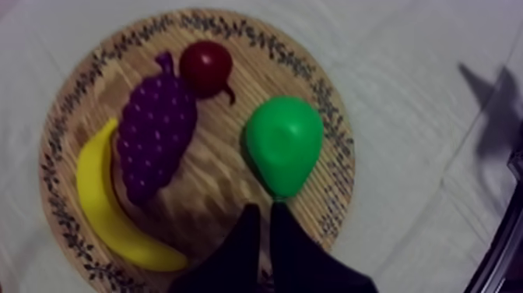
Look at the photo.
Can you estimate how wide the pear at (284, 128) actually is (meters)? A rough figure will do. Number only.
0.06
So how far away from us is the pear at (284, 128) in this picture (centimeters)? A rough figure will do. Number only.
24
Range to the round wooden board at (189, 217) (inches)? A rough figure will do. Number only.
11
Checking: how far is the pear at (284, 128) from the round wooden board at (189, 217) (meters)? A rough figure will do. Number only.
0.13
